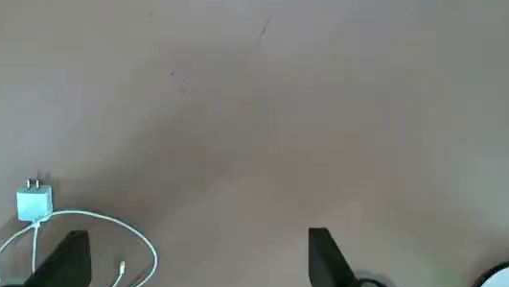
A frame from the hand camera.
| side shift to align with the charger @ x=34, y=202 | Left 25.1 centimeters |
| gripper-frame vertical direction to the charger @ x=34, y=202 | Down |
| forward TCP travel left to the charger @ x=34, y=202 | 33.9 centimeters |
